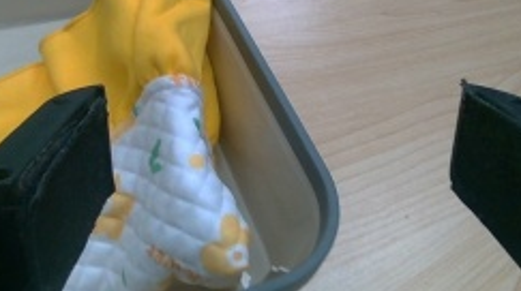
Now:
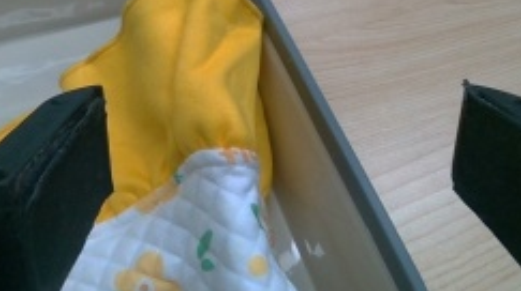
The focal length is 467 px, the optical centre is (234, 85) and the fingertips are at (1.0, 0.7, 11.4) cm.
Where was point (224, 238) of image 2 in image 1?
[170, 142]
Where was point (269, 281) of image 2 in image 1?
[205, 175]
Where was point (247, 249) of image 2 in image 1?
[188, 149]
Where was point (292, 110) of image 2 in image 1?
[238, 73]
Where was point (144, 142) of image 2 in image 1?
[110, 89]
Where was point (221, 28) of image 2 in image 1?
out of view
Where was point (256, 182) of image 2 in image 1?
[199, 107]
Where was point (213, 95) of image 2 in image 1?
[166, 35]
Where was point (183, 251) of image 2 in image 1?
[137, 167]
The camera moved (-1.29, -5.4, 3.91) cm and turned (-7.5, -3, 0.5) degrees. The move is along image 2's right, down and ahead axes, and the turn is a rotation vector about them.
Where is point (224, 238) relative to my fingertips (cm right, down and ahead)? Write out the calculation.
In image 1: (170, 142)
Lens distortion: small
With the camera's turn undone = (170, 142) rotated by (7.5, 3, -0.5) degrees = (195, 81)
Shift in y = 81 − 238 = -157 px
Pixels from centre = 81 − 85 = -4 px
Depth = (focal length × move down − pixels from centre × move ahead) / shift = (467 × (-5.4) − (-4) × 3.91) / (-157) = (-2521.8 − (-15.64)) / (-157) = -2506.16 / (-157) = 16.0 cm
Right of the camera = (x − centre x) × depth / focal length = (224 − 234) × 16.0 / 467 = -0.3 cm
Down from the camera = (y − centre y) × depth / focal length = (238 − 85) × 16.0 / 467 = 5.2 cm
From the fingertips = (right, down, depth) − fingertips = (-0.3, 5.2, 16.0) − (1.0, 0.7, 11.4) = (-1.3, 4.5, 4.6) cm
Between the fingers? no
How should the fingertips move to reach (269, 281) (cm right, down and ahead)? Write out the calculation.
In image 1: (205, 175)
Lens distortion: small
With the camera's turn undone = (205, 175) rotated by (7.5, 3, -0.5) degrees = (230, 113)
Shift in y = 113 − 281 = -168 px
Pixels from centre = 113 − 85 = 28 px
Depth = (focal length × move down − pixels from centre × move ahead) / shift = (467 × (-5.4) − 28 × 3.91) / (-168) = (-2521.8 − 109.48) / (-168) = -2631.28 / (-168) = 15.7 cm
Right of the camera = (x − centre x) × depth / focal length = (269 − 234) × 15.7 / 467 = 1.2 cm
Down from the camera = (y − centre y) × depth / focal length = (281 − 85) × 15.7 / 467 = 6.6 cm
From the fingertips = (right, down, depth) − fingertips = (1.2, 6.6, 15.7) − (1.0, 0.7, 11.4) = (0.2, 5.9, 4.3) cm
Between the fingers? no
